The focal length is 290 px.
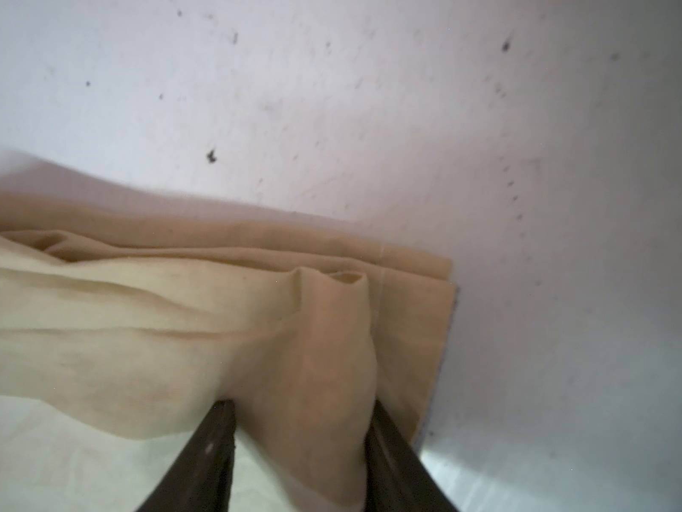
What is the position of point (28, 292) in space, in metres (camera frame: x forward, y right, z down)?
(0.084, -0.106, 0.012)

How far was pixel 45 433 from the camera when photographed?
98 mm

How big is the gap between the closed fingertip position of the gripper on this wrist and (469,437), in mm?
53

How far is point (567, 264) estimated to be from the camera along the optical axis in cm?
9.0

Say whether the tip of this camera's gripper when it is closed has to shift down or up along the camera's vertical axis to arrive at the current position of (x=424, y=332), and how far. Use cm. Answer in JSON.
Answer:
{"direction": "up", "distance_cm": 2.9}

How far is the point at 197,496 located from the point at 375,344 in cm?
5.9

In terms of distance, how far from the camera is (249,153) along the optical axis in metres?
0.09

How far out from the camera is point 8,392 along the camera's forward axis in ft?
0.30

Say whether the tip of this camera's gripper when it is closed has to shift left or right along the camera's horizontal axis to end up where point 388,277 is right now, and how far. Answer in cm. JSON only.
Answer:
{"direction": "right", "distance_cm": 2.6}

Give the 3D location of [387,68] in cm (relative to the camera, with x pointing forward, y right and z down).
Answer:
(8.6, 1.3, -5.1)

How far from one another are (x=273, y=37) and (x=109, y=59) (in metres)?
0.06

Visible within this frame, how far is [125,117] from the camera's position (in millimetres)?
92

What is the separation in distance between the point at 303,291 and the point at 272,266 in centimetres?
1.4

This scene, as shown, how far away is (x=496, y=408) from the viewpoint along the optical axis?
0.319ft

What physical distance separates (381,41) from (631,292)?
96 mm

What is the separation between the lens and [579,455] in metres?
0.10

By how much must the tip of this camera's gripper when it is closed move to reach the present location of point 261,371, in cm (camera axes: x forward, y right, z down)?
(-0.8, -1.3, -1.7)

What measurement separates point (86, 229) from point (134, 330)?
3.9 centimetres

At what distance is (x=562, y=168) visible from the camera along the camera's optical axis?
87 millimetres

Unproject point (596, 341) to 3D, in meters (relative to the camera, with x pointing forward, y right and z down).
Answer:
(0.092, 0.072, 0.023)

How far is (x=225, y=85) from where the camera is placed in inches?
3.51
